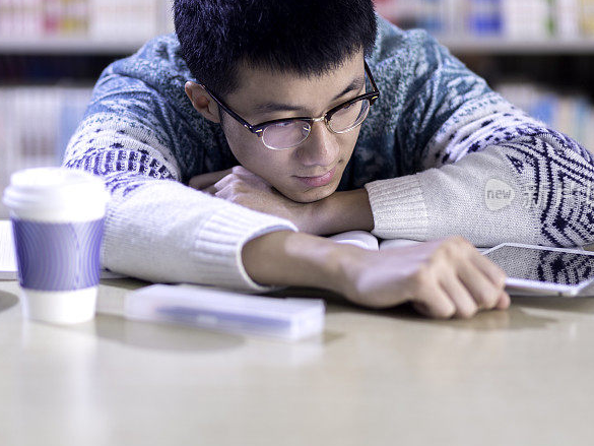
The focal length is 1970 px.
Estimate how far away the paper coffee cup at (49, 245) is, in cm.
174.7
